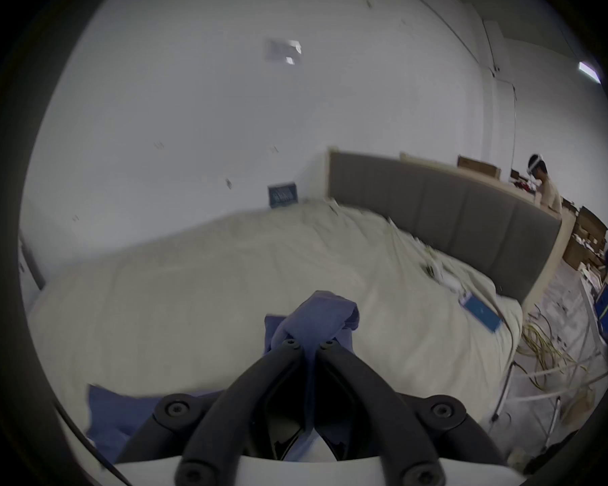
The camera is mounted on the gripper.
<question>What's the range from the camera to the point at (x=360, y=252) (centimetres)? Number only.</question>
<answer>59.2</answer>
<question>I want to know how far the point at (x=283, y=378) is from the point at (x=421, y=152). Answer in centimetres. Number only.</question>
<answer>211.1</answer>
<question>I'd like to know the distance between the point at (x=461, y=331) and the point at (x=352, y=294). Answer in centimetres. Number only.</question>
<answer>29.5</answer>
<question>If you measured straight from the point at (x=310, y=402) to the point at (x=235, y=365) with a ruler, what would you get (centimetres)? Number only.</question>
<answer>29.3</answer>
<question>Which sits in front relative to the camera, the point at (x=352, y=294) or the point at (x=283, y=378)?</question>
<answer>point at (x=283, y=378)</answer>
